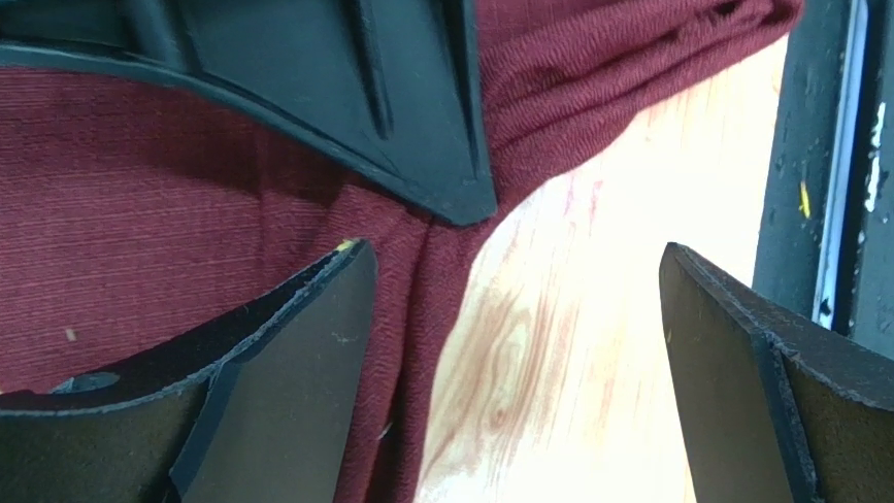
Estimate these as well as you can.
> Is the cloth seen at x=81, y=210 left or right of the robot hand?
Easy: left.
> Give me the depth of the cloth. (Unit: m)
About 0.168 m.
